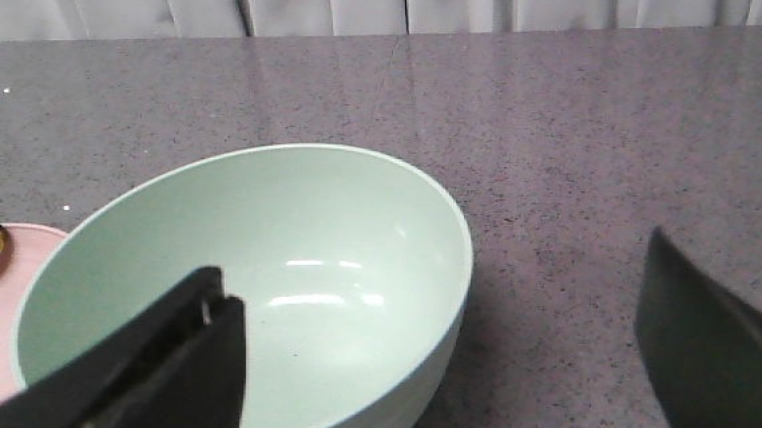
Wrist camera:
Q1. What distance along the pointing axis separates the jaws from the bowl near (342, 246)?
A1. 0.248 m

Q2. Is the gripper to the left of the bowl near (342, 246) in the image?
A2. No

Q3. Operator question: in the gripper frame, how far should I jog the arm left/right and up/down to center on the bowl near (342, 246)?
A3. 0.054 m to the left, then 0.135 m down

